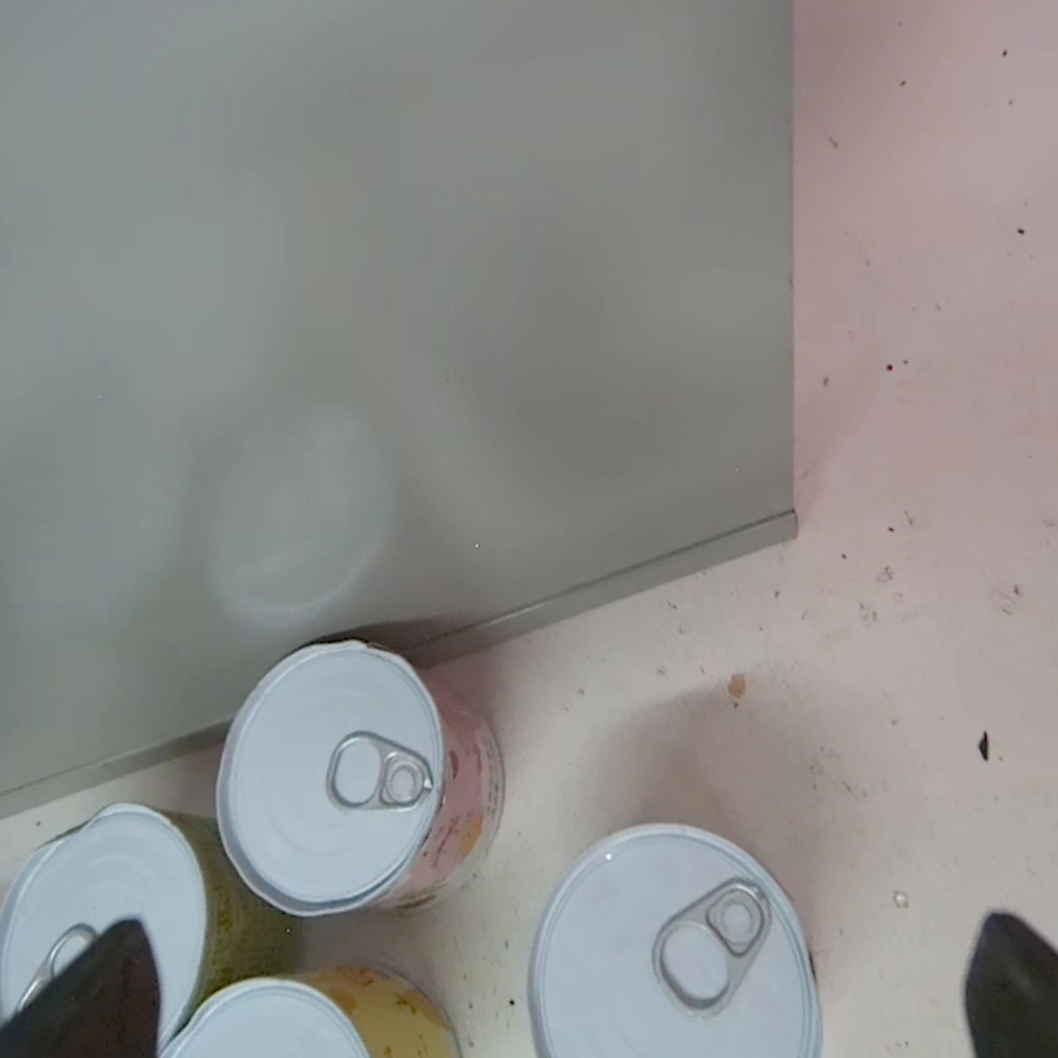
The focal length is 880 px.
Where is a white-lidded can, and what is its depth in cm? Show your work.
Pixel: (672, 981)
Opposite edges: (533, 1026), (814, 979)
Size in the image = sqrt((814 - 533)^2 + (1026 - 979)^2) = 285 px
Real size: about 7.2 cm
Depth = focal length * real size / size in the image = 880 * 7.2 / 285 = 22.2 cm
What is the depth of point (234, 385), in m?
0.173
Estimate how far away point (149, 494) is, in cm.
19.7
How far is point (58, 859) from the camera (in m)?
0.279
